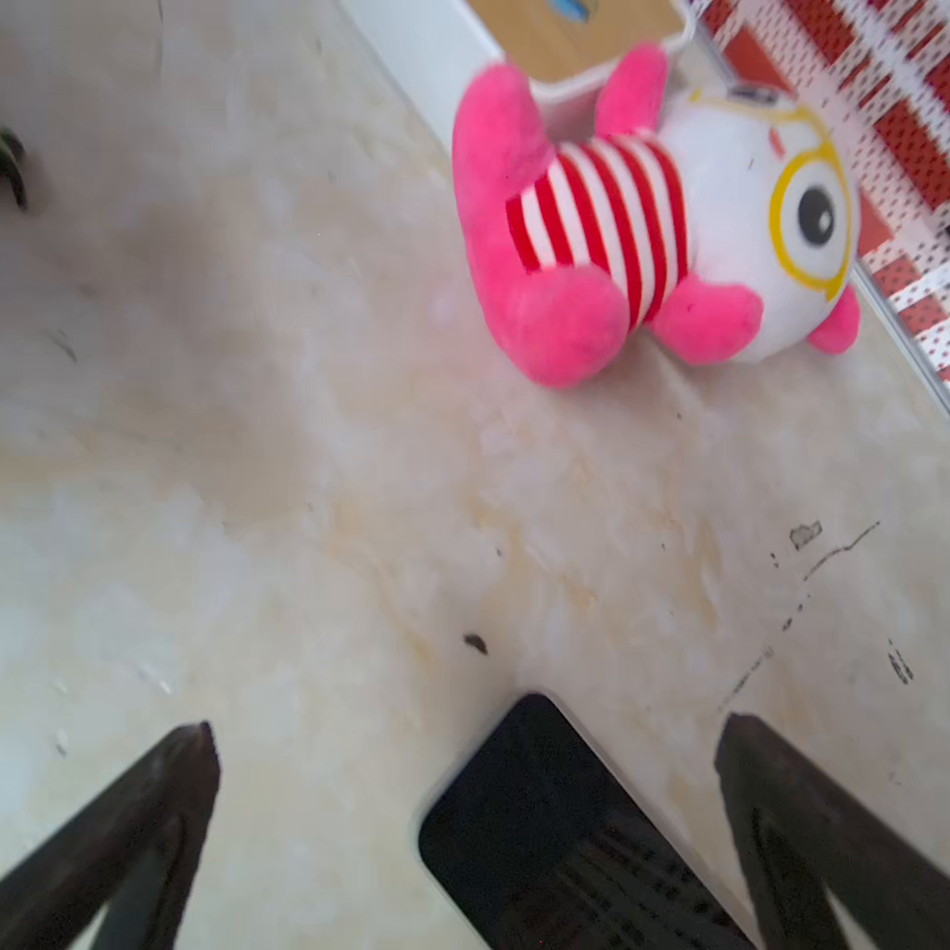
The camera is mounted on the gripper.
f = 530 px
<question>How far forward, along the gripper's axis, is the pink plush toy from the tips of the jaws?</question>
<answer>182 mm</answer>
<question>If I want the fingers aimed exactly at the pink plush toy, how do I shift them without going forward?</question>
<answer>right by 92 mm / up by 72 mm</answer>
